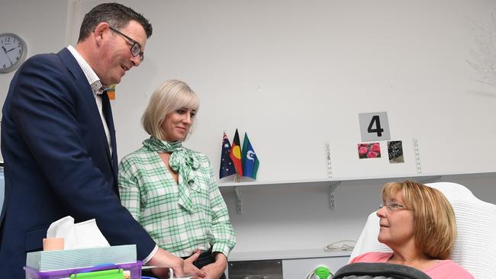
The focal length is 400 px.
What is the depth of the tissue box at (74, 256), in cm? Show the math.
Endpoints: (25, 262), (137, 254)
True size ≈ 18.9 cm
Size in pixels = sqrt((137 - 25)^2 + (262 - 254)^2) = 112 px
Distance = focal length * true size / size in pixels = 400 * 18.9 / 112 = 67.5 cm
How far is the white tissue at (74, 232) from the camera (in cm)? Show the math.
Endpoints: (46, 237), (101, 233)
True size ≈ 10.4 cm
Size in pixels = sqrt((101 - 46)^2 + (237 - 233)^2) = 55 px
Distance = focal length * true size / size in pixels = 400 * 10.4 / 55 = 75.6 cm
